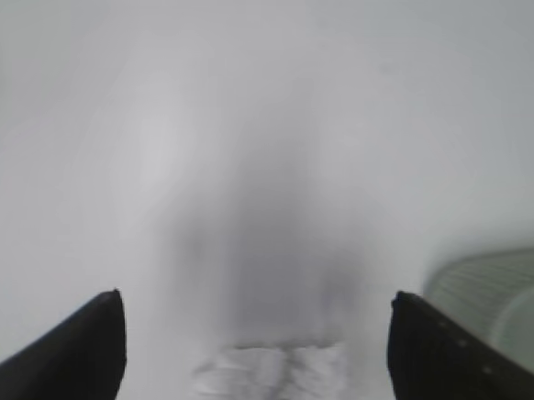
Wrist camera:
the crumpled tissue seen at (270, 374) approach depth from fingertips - 127 millimetres
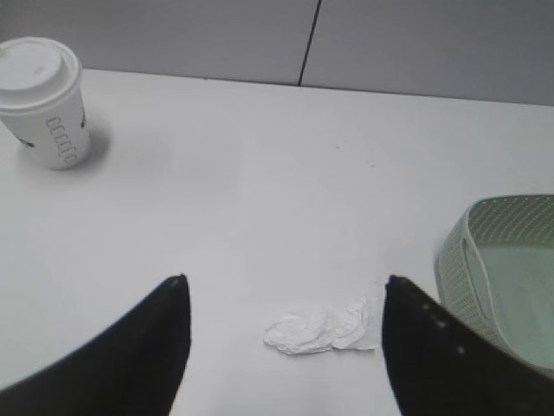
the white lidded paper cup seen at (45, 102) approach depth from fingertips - 266 millimetres
